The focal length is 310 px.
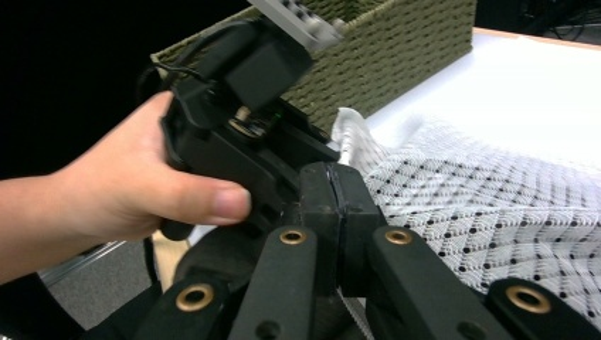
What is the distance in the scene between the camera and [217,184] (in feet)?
0.44

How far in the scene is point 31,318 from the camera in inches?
14.14

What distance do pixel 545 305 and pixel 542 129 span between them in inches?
12.33

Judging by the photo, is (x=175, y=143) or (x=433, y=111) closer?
(x=175, y=143)

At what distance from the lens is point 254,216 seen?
5.51 inches

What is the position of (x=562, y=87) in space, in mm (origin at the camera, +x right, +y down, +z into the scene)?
(284, -89, 331)

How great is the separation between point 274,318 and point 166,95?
15.4 centimetres

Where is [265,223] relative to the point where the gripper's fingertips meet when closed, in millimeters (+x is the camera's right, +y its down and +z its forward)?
(-24, 17, 25)

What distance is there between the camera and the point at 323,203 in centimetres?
8.5

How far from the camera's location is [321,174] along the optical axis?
106 millimetres

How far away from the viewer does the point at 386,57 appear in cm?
36.2

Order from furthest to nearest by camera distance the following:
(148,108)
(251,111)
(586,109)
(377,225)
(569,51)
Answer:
1. (569,51)
2. (586,109)
3. (148,108)
4. (251,111)
5. (377,225)

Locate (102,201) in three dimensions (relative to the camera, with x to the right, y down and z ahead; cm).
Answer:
(-9.8, 1.6, 15.2)

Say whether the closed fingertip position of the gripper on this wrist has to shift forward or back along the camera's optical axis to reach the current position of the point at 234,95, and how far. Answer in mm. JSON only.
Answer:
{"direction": "forward", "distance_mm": 29}

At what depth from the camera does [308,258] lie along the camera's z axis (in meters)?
0.07

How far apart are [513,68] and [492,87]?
4.7cm

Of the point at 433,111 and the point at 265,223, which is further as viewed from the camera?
the point at 433,111

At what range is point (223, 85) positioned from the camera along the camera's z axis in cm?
13.9

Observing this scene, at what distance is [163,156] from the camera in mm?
149

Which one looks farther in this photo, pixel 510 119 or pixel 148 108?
pixel 510 119

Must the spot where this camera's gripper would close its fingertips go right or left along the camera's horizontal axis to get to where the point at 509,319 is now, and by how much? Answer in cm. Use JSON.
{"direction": "right", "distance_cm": 2.8}

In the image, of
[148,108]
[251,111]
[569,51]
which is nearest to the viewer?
[251,111]

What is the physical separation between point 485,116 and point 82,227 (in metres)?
0.37

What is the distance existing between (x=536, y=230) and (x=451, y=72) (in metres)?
0.30

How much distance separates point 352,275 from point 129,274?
4.532 ft

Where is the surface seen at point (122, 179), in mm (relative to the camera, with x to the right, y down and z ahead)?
(-83, 5, 143)

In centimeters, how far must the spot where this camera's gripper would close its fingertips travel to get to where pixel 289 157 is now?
8.1
